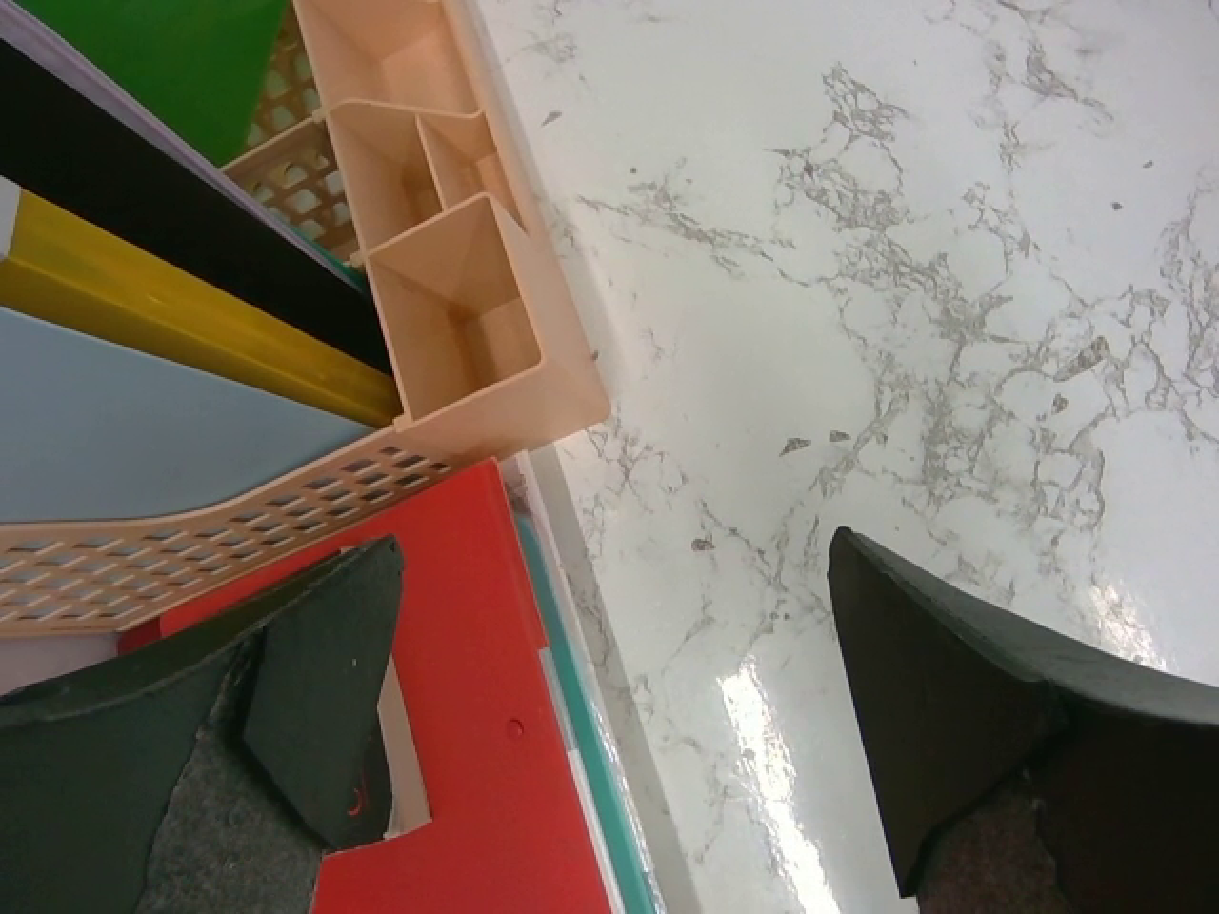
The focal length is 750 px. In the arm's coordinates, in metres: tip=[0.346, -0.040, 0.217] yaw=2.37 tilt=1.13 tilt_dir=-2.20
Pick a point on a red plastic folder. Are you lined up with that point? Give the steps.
Red plastic folder: at (505, 846)
Where the gripper would land if it went straight down: (752, 597)
Gap right in the image ≈ -0.101 m
Gap up in the image ≈ -0.103 m
Image right, in the arm's axes = (cos(yaw), sin(yaw)) = (cos(2.37), sin(2.37)) = (-0.717, 0.697)
Image up, in the arm's axes = (-sin(yaw), cos(yaw)) = (-0.697, -0.717)
Move = gap right × image right + gap up × image up = -0.101 × (-0.717, 0.697) + (-0.103) × (-0.697, -0.717) = (0.144, 0.003) m
Goal = tip + move = (0.346, -0.040) + (0.144, 0.003) = (0.490, -0.037) m
Length of the move = √(0.144² + 0.003²) = 0.144 m
Lined up (within 0.02 m)? 0.144 ≥ 0.02, so no
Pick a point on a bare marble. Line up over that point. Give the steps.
Bare marble: at (890, 248)
Where the gripper would land if it went straight down: (752, 597)
Gap right in the image ≈ 0.071 m
Gap up in the image ≈ 0.159 m
Image right, in the arm's axes = (cos(yaw), sin(yaw)) = (cos(2.37), sin(2.37)) = (-0.717, 0.697)
Image up, in the arm's axes = (-sin(yaw), cos(yaw)) = (-0.697, -0.717)
Move = gap right × image right + gap up × image up = 0.071 × (-0.717, 0.697) + 0.159 × (-0.697, -0.717) = (-0.162, -0.065) m
Goal = tip + move = (0.346, -0.040) + (-0.162, -0.065) = (0.184, -0.105) m
Length of the move = √((-0.162)² + (-0.065)²) = 0.175 m
Lined up already (within 0.02 m)? 0.175 ≥ 0.02, so no
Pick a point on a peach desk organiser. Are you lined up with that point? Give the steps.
Peach desk organiser: at (412, 143)
Where the gripper would land if it went straight down: (752, 597)
Gap right in the image ≈ -0.153 m
Gap up in the image ≈ 0.226 m
Image right, in the arm's axes = (cos(yaw), sin(yaw)) = (cos(2.37), sin(2.37)) = (-0.717, 0.697)
Image up, in the arm's axes = (-sin(yaw), cos(yaw)) = (-0.697, -0.717)
Move = gap right × image right + gap up × image up = -0.153 × (-0.717, 0.697) + 0.226 × (-0.697, -0.717) = (-0.048, -0.269) m
Goal = tip + move = (0.346, -0.040) + (-0.048, -0.269) = (0.298, -0.309) m
Length of the move = √((-0.048)² + (-0.269)²) = 0.273 m
Lined up (within 0.02 m)? 0.273 ≥ 0.02, so no
